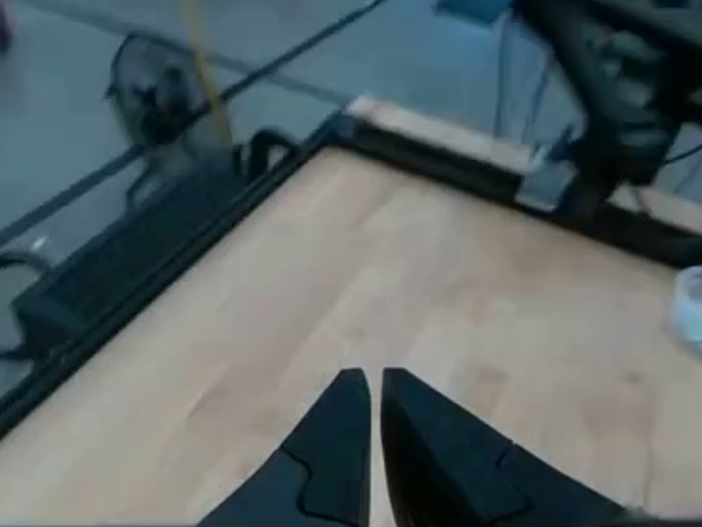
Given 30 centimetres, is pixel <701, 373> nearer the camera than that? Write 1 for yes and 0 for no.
0
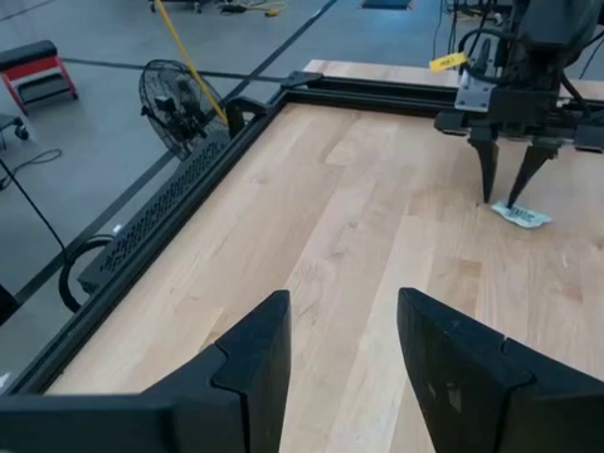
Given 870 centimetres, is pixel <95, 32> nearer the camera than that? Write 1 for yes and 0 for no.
1
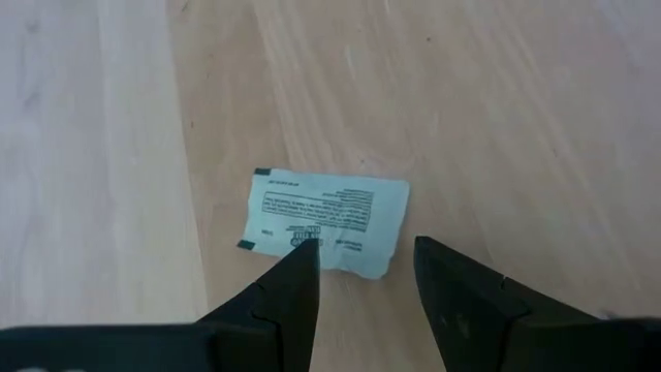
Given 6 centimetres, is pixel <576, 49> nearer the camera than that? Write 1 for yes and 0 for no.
0
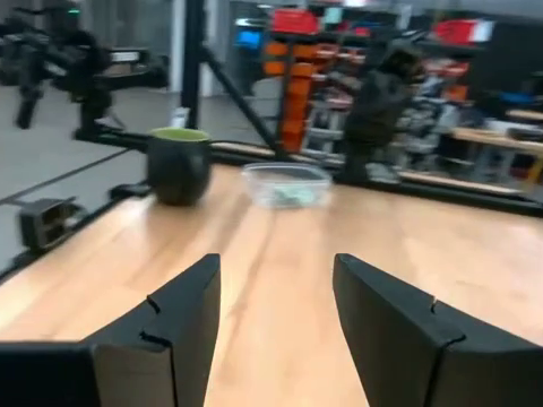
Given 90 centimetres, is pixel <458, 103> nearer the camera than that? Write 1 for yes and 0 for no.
0
